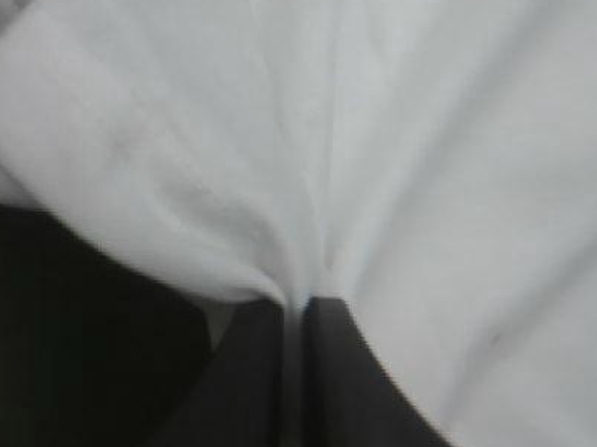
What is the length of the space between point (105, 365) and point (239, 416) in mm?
124

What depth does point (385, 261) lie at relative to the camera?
0.198m

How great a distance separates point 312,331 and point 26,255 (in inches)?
4.38

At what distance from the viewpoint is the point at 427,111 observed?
0.195 m

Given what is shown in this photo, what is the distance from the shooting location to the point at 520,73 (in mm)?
203

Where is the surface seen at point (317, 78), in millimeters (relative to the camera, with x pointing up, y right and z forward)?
(36, 5, 181)

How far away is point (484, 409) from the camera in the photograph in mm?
218

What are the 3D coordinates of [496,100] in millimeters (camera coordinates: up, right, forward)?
(34, 55, 203)

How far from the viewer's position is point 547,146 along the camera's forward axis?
0.678ft

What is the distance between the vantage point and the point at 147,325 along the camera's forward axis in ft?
0.648

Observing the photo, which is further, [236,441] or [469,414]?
[469,414]

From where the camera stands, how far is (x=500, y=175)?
0.676 ft

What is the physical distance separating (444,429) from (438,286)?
0.042 meters

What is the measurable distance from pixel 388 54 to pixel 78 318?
10.7 centimetres

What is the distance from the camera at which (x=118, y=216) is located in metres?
0.139

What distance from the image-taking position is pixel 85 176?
0.455ft

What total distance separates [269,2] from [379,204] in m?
0.059

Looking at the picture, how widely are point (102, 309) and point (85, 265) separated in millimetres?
12

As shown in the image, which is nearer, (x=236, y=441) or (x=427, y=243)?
(x=236, y=441)

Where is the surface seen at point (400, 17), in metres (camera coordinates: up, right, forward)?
(0.055, 0.027, 0.193)
